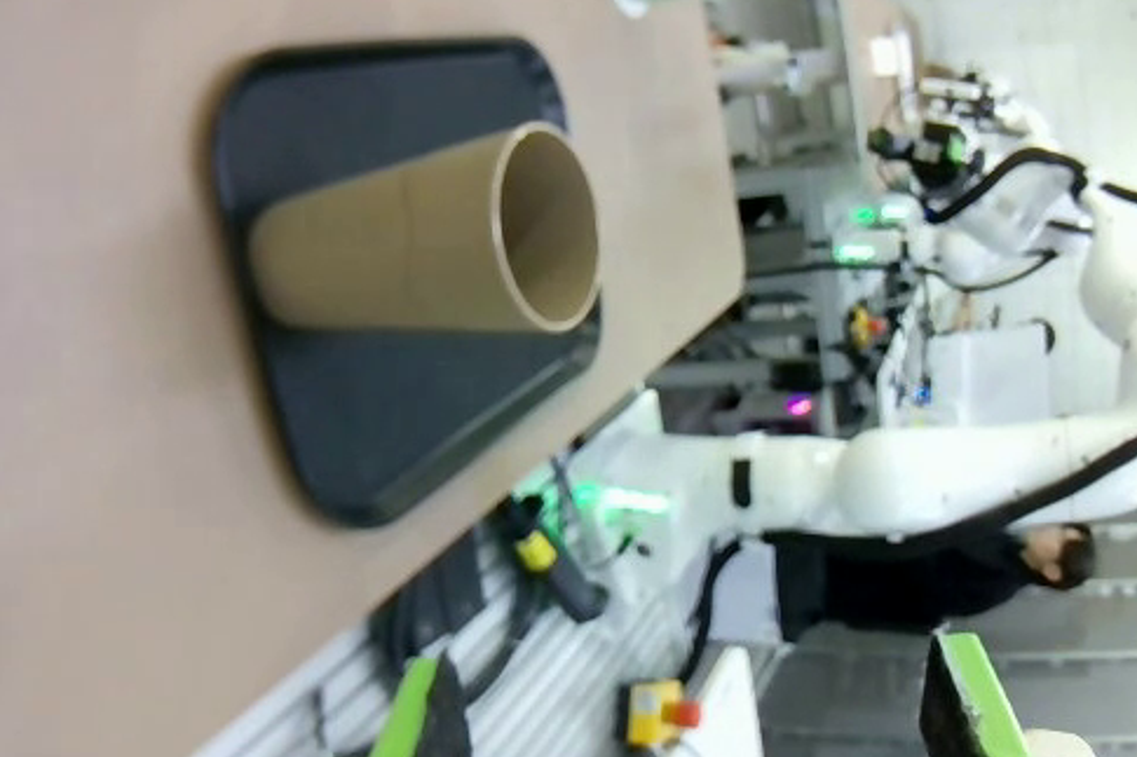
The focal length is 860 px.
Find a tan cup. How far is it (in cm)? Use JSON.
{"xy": [470, 235], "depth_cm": 31.6}
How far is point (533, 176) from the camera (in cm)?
37.5
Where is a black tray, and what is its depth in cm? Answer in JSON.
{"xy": [380, 411], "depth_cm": 47.5}
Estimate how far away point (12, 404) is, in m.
0.28
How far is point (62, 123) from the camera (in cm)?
29.6
